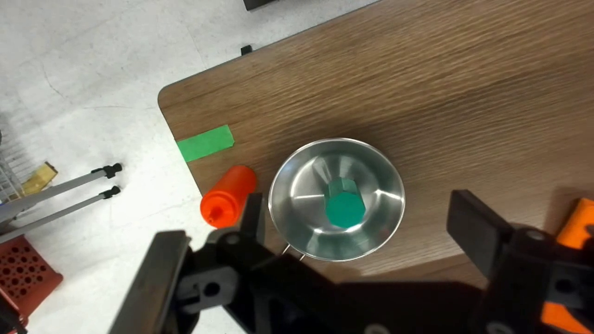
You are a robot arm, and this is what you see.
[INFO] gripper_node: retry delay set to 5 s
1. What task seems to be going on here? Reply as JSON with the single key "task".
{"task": "moving a green object into or out of a metal container"}
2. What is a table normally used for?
Putting things on
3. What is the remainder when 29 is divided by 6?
The remainder is 5, because 6 times 4 is 24 and 29 minus 24 is 5.
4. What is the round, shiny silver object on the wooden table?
A metal bowl or pan
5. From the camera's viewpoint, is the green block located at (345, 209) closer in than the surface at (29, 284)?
yes
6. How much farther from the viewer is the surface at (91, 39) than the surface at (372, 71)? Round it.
about 68cm
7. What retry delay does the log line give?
5 s
